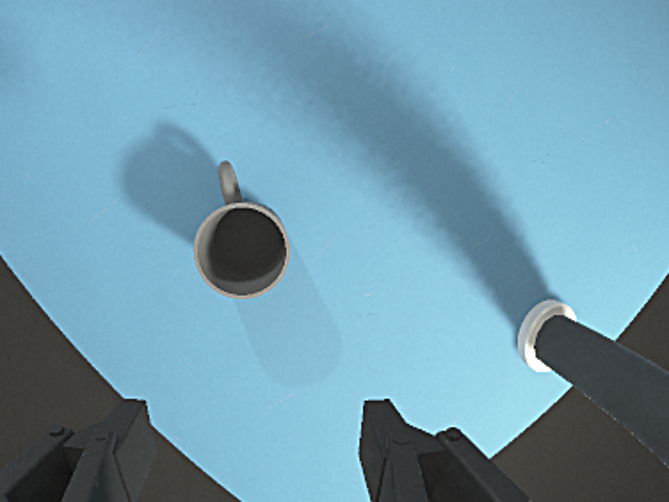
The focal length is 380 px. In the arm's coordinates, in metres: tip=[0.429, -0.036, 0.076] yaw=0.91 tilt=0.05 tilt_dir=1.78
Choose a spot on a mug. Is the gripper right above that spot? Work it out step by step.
Mug: pixel (241, 244)
Where the gripper would land: (263, 294)
Gap right in the picture ≈ -0.023 m
Gap up in the picture ≈ 0.026 m
Picture right, in the arm's axes = (cos(yaw), sin(yaw)) = (cos(0.91), sin(0.91)) = (0.614, 0.790)
Picture up, in the arm's axes = (-sin(yaw), cos(yaw)) = (-0.790, 0.614)
Move = gap right × picture right + gap up × picture up = -0.023 × (0.614, 0.790) + 0.026 × (-0.790, 0.614) = (-0.035, -0.002) m
New position = tip + move = (0.429, -0.036) + (-0.035, -0.002) = (0.394, -0.038) m
Distance to move = √((-0.035)² + (-0.002)²) = 0.035 m
Lined up (within 0.02 m)? 0.035 ≥ 0.02, so no
